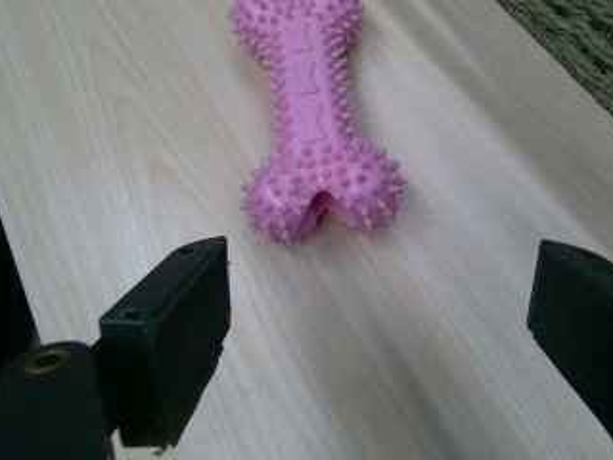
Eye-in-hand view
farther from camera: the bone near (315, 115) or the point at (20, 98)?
The point at (20, 98).
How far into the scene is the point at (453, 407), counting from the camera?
13.7 cm.
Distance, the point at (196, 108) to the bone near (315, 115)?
7.2 cm.
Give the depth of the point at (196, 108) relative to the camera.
19.7 cm.
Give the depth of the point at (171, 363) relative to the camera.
7.1 cm.
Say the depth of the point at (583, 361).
7.4 cm.
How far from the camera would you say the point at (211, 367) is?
8.7 cm.
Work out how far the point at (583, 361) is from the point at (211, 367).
7.2 cm.
